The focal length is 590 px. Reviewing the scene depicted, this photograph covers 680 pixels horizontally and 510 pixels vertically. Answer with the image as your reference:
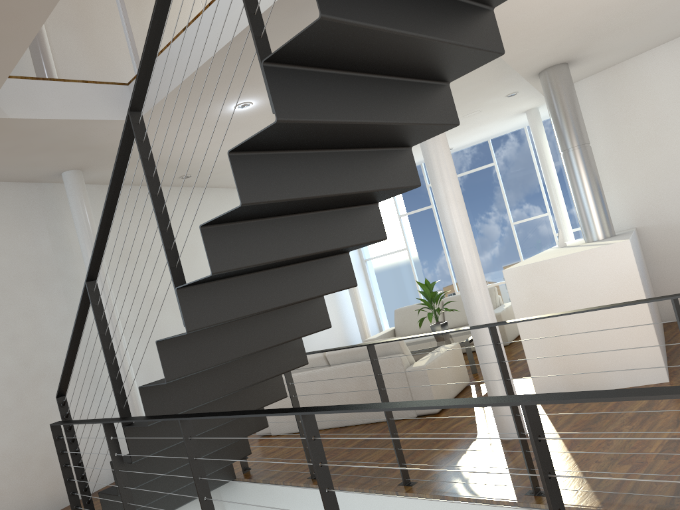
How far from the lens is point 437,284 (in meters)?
8.61

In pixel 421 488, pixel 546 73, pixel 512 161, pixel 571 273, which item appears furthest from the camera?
pixel 512 161

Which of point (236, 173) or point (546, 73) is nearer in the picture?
point (236, 173)

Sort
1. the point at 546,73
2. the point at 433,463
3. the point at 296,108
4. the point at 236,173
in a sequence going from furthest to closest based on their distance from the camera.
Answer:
the point at 546,73
the point at 433,463
the point at 236,173
the point at 296,108

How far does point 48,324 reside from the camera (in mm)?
4401

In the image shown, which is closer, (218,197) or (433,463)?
(433,463)

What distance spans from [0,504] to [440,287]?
6.16 m

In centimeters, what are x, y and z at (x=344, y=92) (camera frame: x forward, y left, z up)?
(181, -2, 55)

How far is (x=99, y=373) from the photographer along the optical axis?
4673mm

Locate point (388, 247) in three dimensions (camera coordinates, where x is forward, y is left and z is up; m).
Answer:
(8.92, -0.73, 0.35)

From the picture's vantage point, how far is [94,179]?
16.2 ft

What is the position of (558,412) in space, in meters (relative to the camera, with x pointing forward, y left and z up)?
(3.36, -1.24, -0.81)

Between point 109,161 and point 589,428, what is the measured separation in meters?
3.79

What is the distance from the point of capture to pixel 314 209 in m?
2.26

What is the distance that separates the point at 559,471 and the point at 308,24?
252cm

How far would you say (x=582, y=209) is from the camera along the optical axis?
4449 millimetres

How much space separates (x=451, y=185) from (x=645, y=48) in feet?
8.84

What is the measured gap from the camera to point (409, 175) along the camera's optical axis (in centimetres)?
237

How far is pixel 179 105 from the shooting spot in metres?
3.80

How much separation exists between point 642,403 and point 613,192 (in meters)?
2.52

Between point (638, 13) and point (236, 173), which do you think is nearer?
point (236, 173)

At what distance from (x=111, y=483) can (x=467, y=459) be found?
116 inches

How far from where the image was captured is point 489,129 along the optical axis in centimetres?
728
